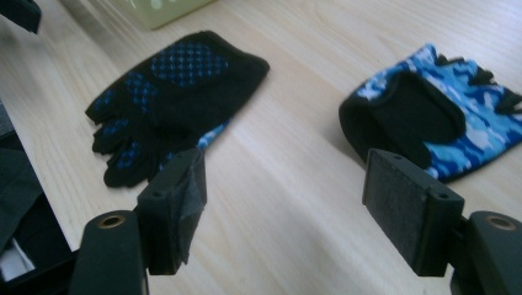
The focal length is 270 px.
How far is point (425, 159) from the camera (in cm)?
14.9
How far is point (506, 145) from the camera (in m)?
0.158
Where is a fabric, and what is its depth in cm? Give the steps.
Pixel: (165, 108)
Opposite edges: (95, 151), (253, 57)
Size in the image = sqrt((253 - 95)**2 + (151 - 57)**2) = 184 px
Actual size ~ 12.5 cm
Distance = focal length * actual size / size in the image = 270 * 12.5 / 184 = 18.3 cm
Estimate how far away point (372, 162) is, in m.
0.097
